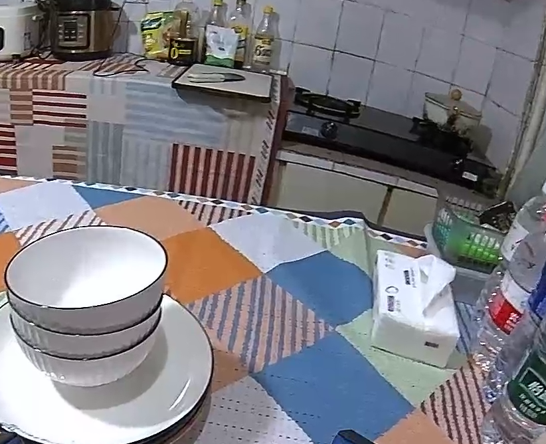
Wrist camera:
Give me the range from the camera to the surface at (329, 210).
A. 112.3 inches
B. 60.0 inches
B. 60.0 inches
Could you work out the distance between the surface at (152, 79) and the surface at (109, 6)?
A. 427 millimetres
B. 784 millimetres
A. 427 millimetres
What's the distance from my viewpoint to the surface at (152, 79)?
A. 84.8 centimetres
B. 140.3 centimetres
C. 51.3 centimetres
B. 140.3 centimetres
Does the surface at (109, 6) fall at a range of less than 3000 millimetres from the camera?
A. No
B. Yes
B. Yes
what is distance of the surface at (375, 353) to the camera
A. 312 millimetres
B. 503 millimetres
B. 503 millimetres
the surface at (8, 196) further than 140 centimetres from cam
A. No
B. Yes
A. No
